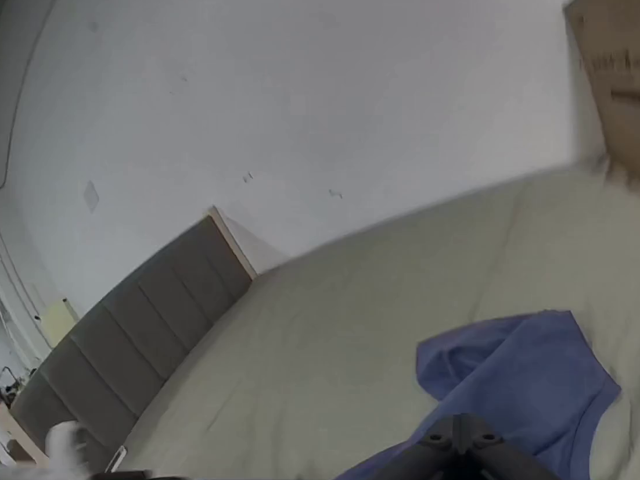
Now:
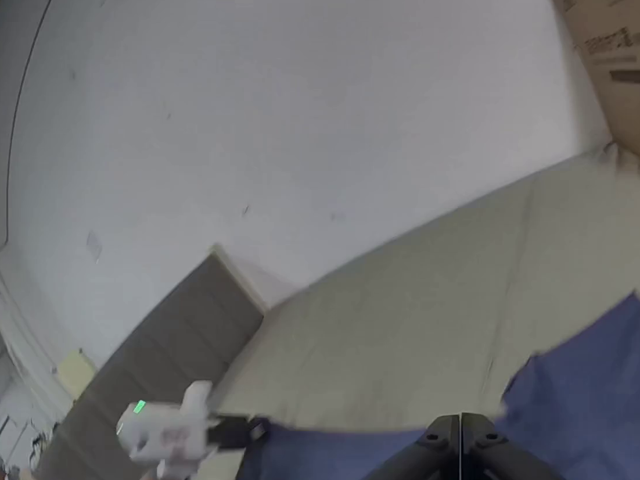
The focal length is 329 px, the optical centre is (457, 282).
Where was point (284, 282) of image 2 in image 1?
[276, 250]
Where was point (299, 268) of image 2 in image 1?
[291, 239]
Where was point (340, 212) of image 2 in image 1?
[337, 189]
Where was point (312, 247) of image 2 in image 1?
[306, 220]
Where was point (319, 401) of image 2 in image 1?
[298, 363]
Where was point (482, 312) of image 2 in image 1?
[461, 296]
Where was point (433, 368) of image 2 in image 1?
[409, 341]
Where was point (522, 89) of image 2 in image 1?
[527, 94]
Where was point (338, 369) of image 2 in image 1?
[319, 336]
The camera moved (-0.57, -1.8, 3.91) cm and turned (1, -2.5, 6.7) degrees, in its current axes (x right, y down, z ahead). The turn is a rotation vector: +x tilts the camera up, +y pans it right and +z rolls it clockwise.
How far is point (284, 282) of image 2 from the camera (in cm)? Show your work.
In image 1: (276, 250)
Lens distortion: too large to triangulate
Estimated depth ≈ 126.5 cm
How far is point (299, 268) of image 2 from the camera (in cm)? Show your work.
In image 1: (291, 239)
Lens distortion: too large to triangulate
Estimated depth ≈ 121.8 cm
